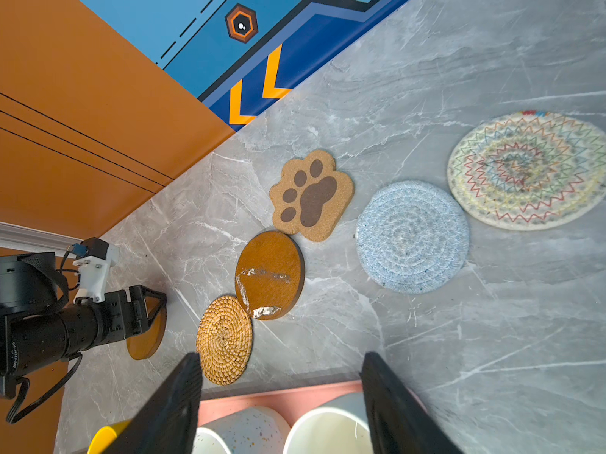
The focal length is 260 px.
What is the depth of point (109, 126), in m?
0.460
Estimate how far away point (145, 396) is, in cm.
42.0
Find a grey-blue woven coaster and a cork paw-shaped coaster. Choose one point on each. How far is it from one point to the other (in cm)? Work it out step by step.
Grey-blue woven coaster: at (413, 236), depth ≈ 25.3 cm
Cork paw-shaped coaster: at (311, 194), depth ≈ 33.8 cm
Offset across the image ≈ 10.3 cm
Depth offset = 33.8 − 25.3 = 8.5 cm
Total distance = √(offset across the image² + depth offset²) = √(10.3² + 8.5²) = 13.4 cm
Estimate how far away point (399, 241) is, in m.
0.259
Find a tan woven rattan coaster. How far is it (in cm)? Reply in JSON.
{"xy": [222, 341], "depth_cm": 35.5}
